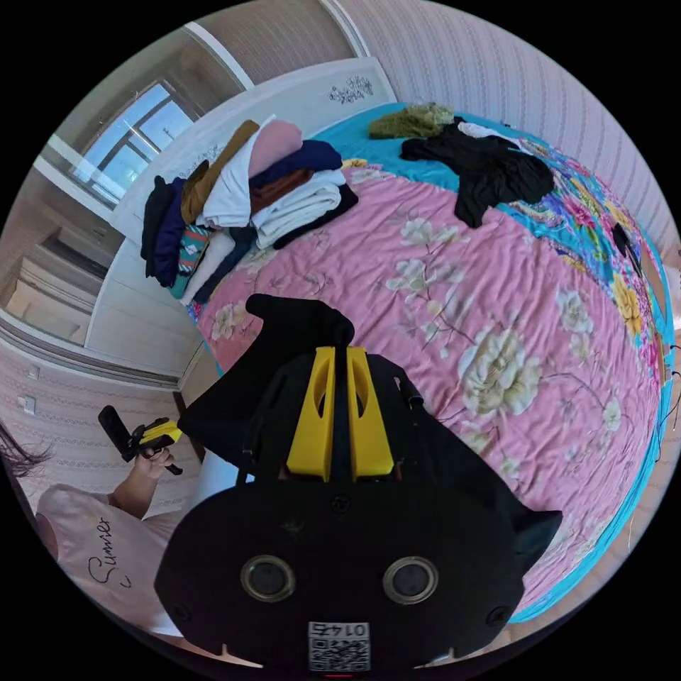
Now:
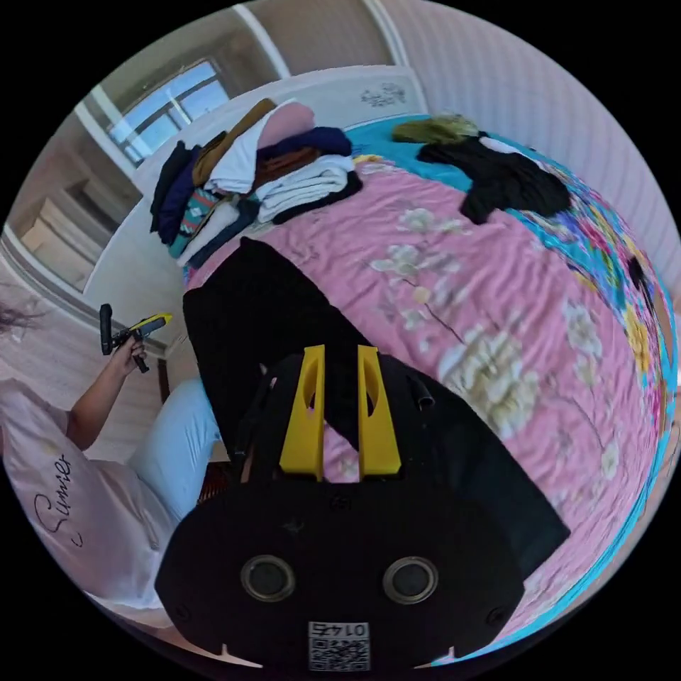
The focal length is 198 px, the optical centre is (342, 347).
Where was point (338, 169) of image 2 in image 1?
[331, 186]
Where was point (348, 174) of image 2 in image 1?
[340, 188]
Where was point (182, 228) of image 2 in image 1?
[181, 268]
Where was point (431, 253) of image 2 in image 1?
[437, 265]
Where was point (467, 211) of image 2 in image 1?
[461, 214]
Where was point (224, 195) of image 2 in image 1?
[218, 228]
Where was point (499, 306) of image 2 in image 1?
[501, 307]
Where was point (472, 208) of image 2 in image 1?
[466, 210]
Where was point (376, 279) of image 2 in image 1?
[392, 298]
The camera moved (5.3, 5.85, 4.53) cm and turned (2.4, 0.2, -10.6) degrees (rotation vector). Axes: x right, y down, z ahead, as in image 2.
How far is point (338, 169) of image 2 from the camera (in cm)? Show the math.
Same point in image 1: (331, 186)
Lens distortion: too large to triangulate
Depth ≈ 39.1 cm
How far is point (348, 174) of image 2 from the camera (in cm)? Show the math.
Same point in image 1: (340, 188)
Lens distortion: too large to triangulate
Depth ≈ 42.8 cm
